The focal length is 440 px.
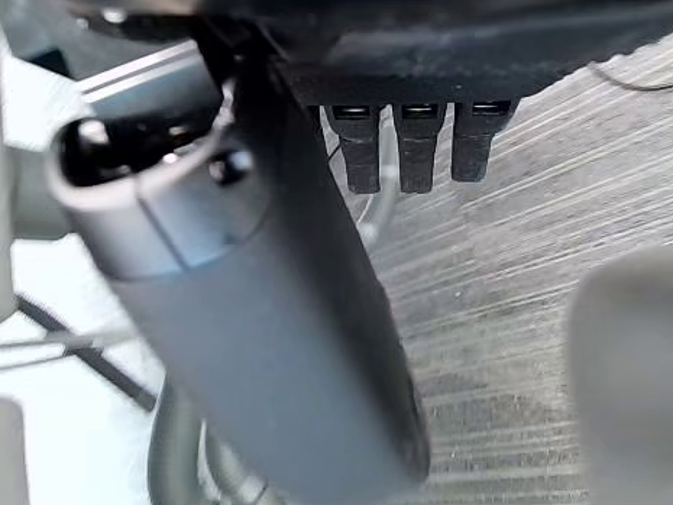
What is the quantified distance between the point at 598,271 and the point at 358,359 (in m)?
0.603

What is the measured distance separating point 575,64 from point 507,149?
636 mm

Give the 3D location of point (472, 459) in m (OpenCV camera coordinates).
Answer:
(0.207, 0.315, 0.666)

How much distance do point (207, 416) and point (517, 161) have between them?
2.147 ft

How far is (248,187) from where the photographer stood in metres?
0.050

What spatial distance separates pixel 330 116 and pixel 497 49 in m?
0.071

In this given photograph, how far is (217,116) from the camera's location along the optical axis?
0.052m

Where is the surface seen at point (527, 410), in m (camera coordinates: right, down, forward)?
(0.273, 0.227, 0.615)

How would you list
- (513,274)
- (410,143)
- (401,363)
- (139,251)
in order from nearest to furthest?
(139,251) → (401,363) → (410,143) → (513,274)

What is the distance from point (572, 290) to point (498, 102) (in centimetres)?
56.0

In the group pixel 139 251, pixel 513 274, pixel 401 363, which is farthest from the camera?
pixel 513 274

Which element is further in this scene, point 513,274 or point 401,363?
point 513,274

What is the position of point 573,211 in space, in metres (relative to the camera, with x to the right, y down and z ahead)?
(0.331, -0.056, 0.578)

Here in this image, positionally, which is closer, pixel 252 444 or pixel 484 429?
pixel 252 444

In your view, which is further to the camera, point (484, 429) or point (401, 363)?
point (484, 429)

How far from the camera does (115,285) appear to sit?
0.176 feet

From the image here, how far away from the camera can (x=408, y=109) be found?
0.118 meters

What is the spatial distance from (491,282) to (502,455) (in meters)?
0.251

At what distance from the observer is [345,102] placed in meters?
0.096

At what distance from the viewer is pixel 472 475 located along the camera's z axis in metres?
0.665

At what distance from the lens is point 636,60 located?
0.531 meters

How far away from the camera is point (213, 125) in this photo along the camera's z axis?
0.051m

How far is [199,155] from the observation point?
4.8 cm
